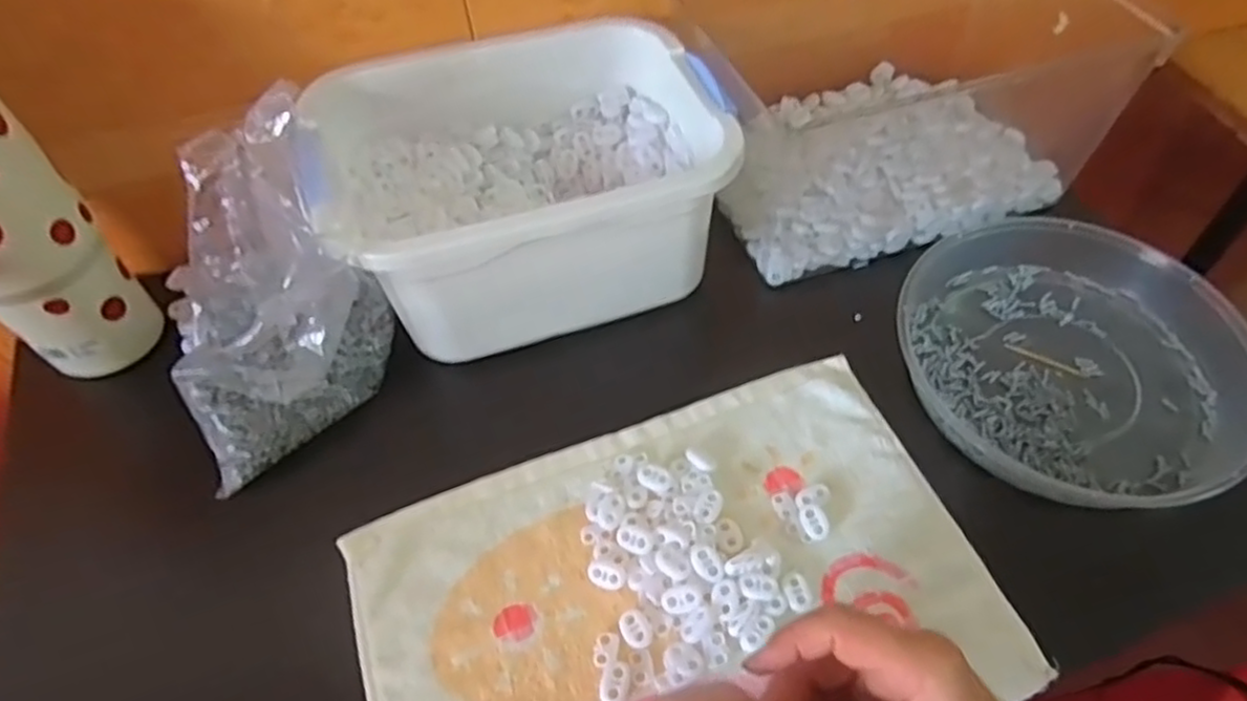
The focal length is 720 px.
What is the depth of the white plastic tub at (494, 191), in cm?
48.7
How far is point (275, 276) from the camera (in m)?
0.36
